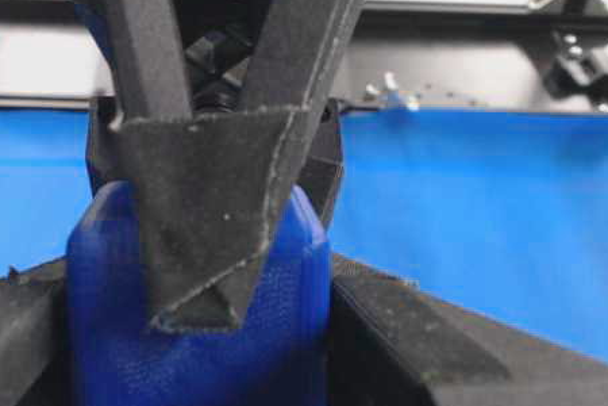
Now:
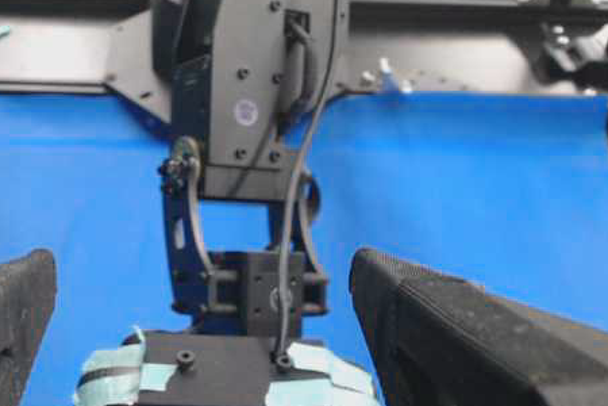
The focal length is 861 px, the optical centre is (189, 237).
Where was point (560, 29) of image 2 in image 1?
[572, 38]
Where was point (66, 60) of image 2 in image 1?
[54, 71]
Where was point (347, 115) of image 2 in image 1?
[350, 133]
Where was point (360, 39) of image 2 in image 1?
[364, 50]
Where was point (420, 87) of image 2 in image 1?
[427, 102]
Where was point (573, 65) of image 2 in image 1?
[587, 78]
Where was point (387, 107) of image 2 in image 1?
[391, 124]
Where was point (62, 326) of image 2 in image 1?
hidden
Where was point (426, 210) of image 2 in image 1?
[432, 238]
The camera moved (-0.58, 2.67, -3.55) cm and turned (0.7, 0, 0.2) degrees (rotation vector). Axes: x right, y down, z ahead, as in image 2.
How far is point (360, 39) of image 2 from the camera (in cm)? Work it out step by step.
Match in image 1: (364, 50)
Lens distortion: small
With the camera's turn undone = (364, 50) rotated by (-0.7, 0, -0.2) degrees = (363, 60)
Parallax in y = 60 - 39 = 21 px
Pixels from centre = 60 - 237 = -177 px
Depth = (focal length * move down - pixels from centre * move ahead) / parallax = (861 * 2.67 - (-177) * (-3.55)) / 21 = (2298.87 - 628.35) / 21 = 1670.52 / 21 = 79.5 cm
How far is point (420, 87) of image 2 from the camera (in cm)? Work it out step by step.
Match in image 1: (427, 102)
Lens distortion: small
With the camera's turn undone = (427, 102) rotated by (-0.7, 0, -0.2) degrees = (426, 112)
Parallax in y = 112 - 87 = 25 px
Pixels from centre = 112 - 237 = -125 px
Depth = (focal length * move down - pixels from centre * move ahead) / parallax = (861 * 2.67 - (-125) * (-3.55)) / 25 = (2298.87 - 443.75) / 25 = 1855.12 / 25 = 74.2 cm
